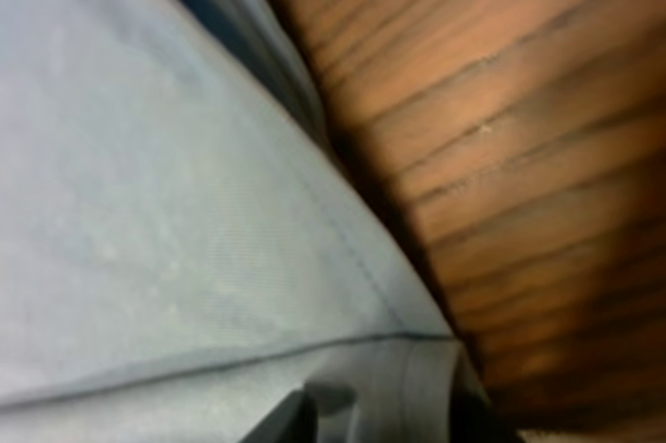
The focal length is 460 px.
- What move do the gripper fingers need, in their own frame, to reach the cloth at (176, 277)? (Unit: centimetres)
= left: 5; up: 2; forward: 3
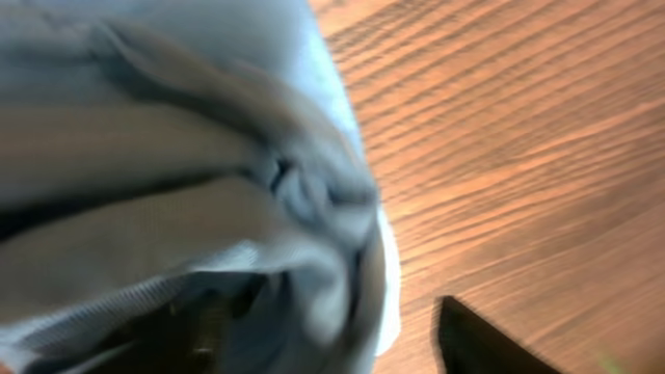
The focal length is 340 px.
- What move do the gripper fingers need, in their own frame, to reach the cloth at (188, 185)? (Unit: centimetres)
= left: 6; up: 1; forward: 5
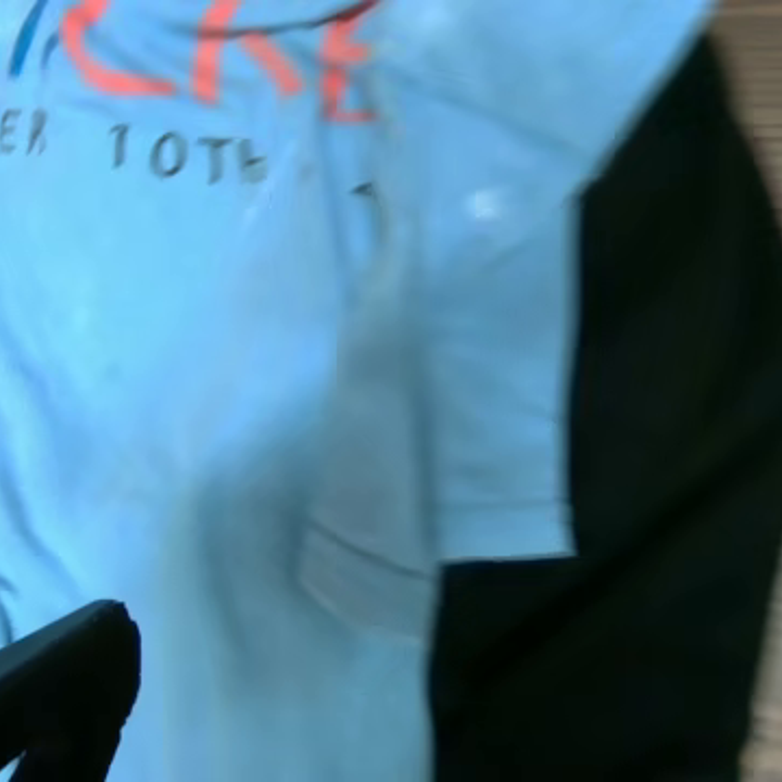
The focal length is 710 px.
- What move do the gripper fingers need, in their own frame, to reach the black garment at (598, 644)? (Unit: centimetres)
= right: 4; down: 8; forward: 8
